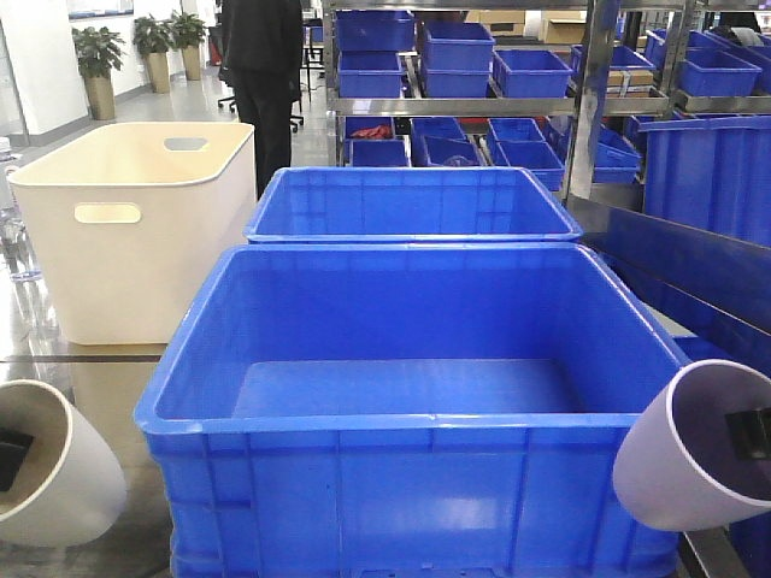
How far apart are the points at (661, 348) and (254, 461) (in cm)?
35.0
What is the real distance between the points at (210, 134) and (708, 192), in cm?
79.3
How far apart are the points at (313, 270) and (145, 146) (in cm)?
53.4
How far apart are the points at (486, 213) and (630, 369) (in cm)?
52.3
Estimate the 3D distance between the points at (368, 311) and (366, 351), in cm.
5.8
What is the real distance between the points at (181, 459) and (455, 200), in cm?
71.1
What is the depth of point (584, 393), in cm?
67.3
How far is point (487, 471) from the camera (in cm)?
44.8
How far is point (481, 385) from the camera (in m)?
0.714
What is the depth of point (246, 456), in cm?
42.7
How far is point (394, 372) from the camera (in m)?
0.744
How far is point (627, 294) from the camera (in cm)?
59.5
